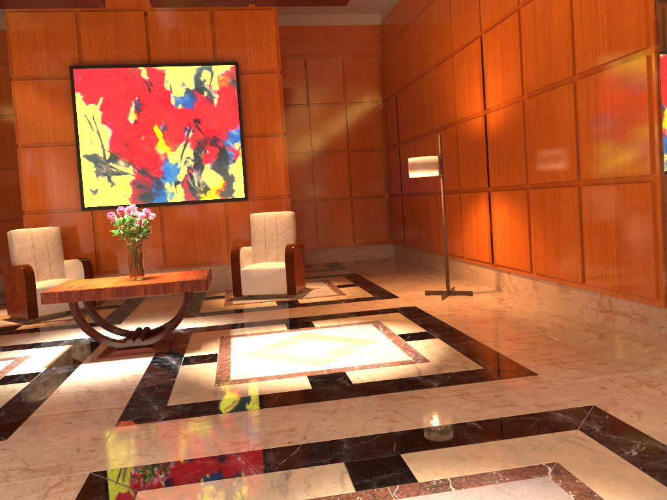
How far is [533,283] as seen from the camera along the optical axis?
5.35m

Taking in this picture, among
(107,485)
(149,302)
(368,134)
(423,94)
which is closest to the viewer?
(107,485)

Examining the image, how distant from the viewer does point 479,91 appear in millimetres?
6062

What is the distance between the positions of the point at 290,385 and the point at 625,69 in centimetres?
298

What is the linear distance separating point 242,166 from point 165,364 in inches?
146

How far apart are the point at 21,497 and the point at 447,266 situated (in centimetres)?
445

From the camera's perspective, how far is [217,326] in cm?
517

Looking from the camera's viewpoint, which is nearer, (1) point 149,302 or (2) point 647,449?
(2) point 647,449

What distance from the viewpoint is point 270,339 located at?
4.54 meters

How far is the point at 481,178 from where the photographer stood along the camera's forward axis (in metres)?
6.19

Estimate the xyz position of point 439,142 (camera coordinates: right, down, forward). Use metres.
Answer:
(1.08, -0.86, 5.87)

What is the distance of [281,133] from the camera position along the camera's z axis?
24.4 feet

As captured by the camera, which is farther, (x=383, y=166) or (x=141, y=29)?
(x=383, y=166)

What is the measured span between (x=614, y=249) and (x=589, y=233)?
31 cm

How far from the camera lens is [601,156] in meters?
4.14

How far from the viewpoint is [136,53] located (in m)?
7.08

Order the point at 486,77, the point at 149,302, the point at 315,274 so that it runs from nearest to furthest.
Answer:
the point at 486,77, the point at 149,302, the point at 315,274

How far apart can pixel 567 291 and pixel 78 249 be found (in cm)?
555

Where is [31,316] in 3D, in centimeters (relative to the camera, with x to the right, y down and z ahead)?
(-310, 92, 592)

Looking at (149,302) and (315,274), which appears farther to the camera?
(315,274)

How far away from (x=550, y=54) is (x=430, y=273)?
3.70 metres

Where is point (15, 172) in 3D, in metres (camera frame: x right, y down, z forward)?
(-4.91, -0.84, 8.92)

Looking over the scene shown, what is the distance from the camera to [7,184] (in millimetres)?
8914
